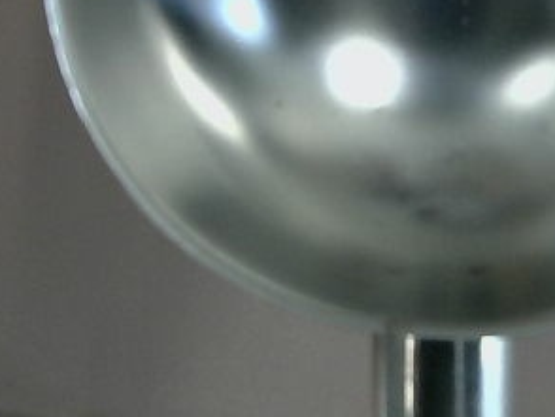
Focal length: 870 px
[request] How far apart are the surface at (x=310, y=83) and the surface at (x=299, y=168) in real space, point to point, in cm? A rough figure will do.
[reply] Approximately 1 centimetre.
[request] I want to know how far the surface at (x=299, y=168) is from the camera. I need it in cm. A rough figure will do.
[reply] Approximately 9 centimetres.
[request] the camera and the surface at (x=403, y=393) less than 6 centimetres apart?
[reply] No.
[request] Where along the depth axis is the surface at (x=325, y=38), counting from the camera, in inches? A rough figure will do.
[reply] Approximately 4 inches.
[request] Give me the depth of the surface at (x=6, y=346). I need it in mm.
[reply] Approximately 418 millimetres.
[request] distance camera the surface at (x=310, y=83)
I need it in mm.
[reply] Approximately 95 millimetres.
